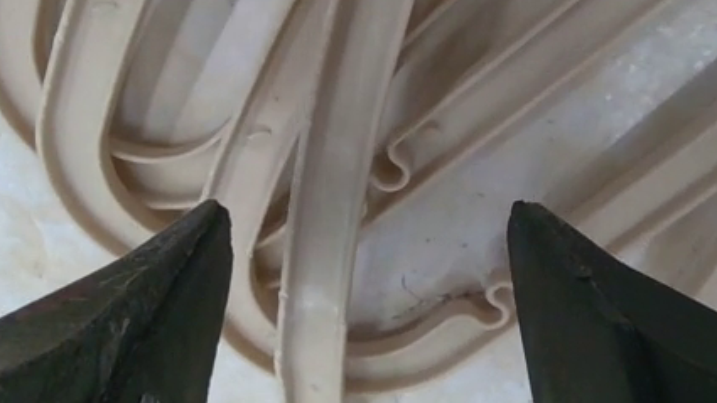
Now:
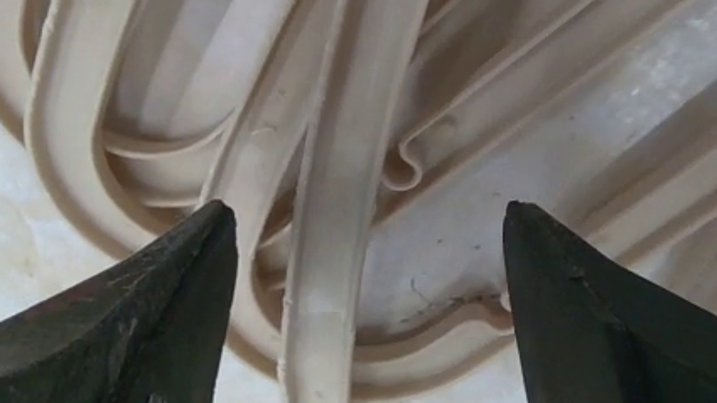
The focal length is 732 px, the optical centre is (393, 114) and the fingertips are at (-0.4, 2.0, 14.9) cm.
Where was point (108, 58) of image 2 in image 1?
[114, 68]
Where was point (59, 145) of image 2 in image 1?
[69, 151]
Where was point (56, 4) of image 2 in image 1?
[66, 17]
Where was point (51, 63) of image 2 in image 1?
[61, 72]
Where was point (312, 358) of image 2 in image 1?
[308, 351]
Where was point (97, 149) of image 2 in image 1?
[104, 154]
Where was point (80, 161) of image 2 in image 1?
[88, 166]
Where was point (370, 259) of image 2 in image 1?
[362, 257]
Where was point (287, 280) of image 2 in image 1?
[283, 278]
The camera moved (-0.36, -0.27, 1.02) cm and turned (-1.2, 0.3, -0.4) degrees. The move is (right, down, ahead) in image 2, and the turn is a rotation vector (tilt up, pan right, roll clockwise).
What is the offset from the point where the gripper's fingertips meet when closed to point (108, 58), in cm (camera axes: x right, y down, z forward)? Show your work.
Same point in image 1: (114, 68)
Lens distortion: small
Without the rotation = (114, 68) rotated by (1.2, -0.3, 0.4) degrees = (110, 51)
Shift in y = 51 - 58 = -7 px, too small to triangulate
Depth ~ 16.0 cm
Right of the camera = (x - centre x) * depth / focal length = (108 - 393) * 16.0 / 732 = -6.2 cm
Down from the camera = (y - centre y) * depth / focal length = (58 - 114) * 16.0 / 732 = -1.2 cm
From the fingertips = (right, down, depth) - fingertips = (-6.2, -1.2, 16.0) - (-0.4, 2.0, 14.9) = (-5.8, -3.2, 1.1) cm
Between the fingers? no
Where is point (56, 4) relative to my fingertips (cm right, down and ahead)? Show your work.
Same point in image 1: (66, 17)
Lens distortion: small
Without the rotation = (66, 17) rotated by (1.2, -0.3, 0.4) degrees = (61, -1)
Shift in x = 61 - 56 = 5 px, too small to triangulate
Depth ~ 15.4 cm
Right of the camera = (x - centre x) * depth / focal length = (56 - 393) * 15.4 / 732 = -7.1 cm
Down from the camera = (y - centre y) * depth / focal length = (4 - 114) * 15.4 / 732 = -2.3 cm
From the fingertips = (right, down, depth) - fingertips = (-7.1, -2.3, 15.4) - (-0.4, 2.0, 14.9) = (-6.7, -4.3, 0.5) cm
Between the fingers? no
